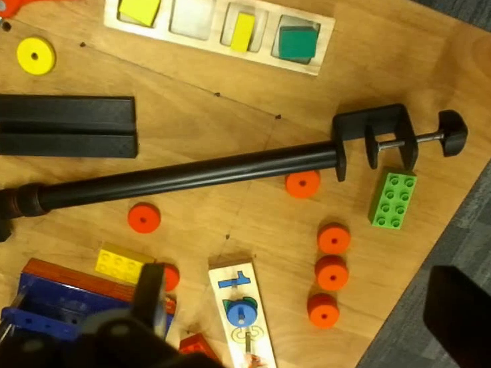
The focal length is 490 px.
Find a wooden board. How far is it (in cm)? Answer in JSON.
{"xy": [268, 12], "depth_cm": 46.6}
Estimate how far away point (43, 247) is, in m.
0.602
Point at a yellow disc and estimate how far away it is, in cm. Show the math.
Pixel: (36, 56)
Edges: (17, 56), (54, 56)
Size in pixels = 54 − 17 = 37 px
True size ≈ 3.8 cm
Distance from the camera = focal length × true size ÷ size in pixels = 490 × 3.8 ÷ 37 = 50.3 cm
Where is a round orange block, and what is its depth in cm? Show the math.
Pixel: (330, 268)
Edges: (332, 255), (332, 291)
Size in pixels = 291 − 255 = 36 px
True size ≈ 4.3 cm
Distance from the camera = focal length × true size ÷ size in pixels = 490 × 4.3 ÷ 36 = 58.5 cm
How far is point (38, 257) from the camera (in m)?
0.608
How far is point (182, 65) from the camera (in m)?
0.495
